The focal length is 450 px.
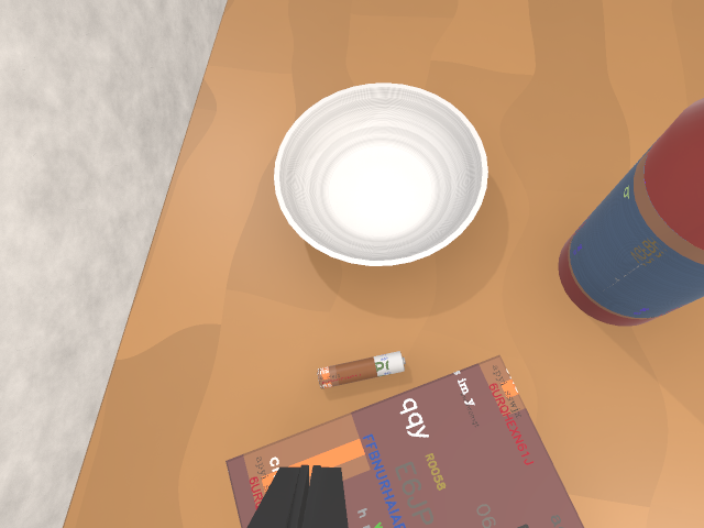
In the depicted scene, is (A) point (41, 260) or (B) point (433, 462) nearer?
(B) point (433, 462)

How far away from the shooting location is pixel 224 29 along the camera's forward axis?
338 millimetres

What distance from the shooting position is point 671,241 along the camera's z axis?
164 mm

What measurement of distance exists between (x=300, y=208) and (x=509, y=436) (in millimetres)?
162

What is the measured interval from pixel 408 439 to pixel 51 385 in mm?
696

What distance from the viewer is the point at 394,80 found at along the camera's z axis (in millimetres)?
309

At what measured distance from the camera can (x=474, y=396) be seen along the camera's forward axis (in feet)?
0.529

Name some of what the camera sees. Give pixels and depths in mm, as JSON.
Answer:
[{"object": "battery", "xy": [361, 370], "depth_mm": 230}, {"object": "bowl", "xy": [381, 174], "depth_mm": 278}]

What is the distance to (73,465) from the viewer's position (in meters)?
0.729

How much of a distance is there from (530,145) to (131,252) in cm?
75.2

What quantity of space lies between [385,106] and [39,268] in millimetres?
575

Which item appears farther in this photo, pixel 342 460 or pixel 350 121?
pixel 350 121

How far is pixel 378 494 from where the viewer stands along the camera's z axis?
152mm

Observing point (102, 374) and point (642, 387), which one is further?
point (102, 374)

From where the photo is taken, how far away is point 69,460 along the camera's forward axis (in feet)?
2.364

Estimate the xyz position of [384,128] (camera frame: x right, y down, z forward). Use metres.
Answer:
(0.020, -0.085, 0.285)

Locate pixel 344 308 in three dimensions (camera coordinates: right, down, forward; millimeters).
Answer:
(-4, 25, 253)

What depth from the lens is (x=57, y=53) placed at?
0.620m
